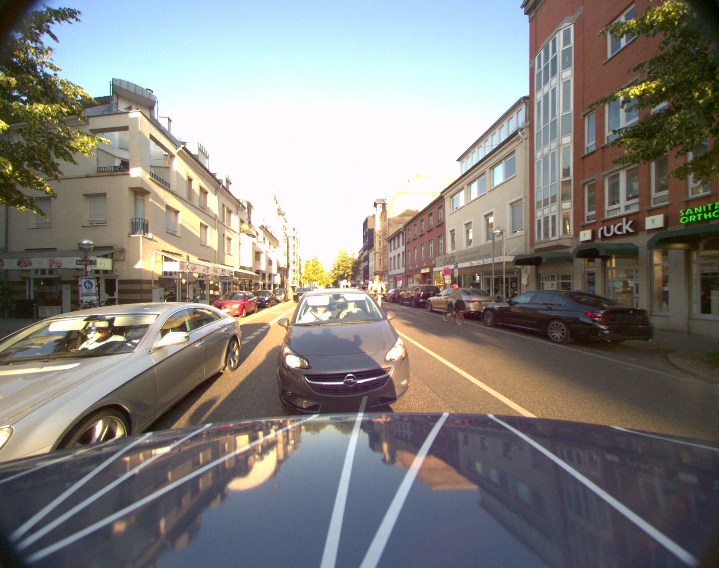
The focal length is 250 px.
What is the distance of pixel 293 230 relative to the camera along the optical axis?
206 ft

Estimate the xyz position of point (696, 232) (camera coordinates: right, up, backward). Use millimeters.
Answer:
(8436, 1367, -6342)

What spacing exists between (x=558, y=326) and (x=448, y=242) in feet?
54.2

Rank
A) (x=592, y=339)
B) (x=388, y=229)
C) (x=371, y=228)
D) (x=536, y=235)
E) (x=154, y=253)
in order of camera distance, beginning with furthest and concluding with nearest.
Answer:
(x=371, y=228) → (x=388, y=229) → (x=154, y=253) → (x=536, y=235) → (x=592, y=339)

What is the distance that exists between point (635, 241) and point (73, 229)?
81.5 feet

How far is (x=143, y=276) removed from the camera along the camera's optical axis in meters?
12.9

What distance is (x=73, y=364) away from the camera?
3.24m

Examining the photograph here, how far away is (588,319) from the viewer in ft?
19.8

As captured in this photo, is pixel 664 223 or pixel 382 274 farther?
pixel 382 274

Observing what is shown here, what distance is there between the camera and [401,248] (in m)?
36.4

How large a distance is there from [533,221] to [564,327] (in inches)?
340

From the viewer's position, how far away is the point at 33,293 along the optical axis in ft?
45.4

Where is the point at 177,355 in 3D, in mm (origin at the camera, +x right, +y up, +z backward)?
(-2041, -764, -2811)

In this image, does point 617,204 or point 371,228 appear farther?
point 371,228

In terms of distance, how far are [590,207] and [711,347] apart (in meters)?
6.31

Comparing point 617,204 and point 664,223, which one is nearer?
point 664,223

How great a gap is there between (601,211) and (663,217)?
193cm

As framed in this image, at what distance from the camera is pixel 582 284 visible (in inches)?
413

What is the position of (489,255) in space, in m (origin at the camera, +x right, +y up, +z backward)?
(7.50, 1.84, -14.78)

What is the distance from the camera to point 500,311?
8995mm

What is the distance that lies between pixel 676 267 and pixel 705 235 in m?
2.01

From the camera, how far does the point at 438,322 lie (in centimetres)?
1105

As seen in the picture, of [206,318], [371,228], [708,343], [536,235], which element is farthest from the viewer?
[371,228]
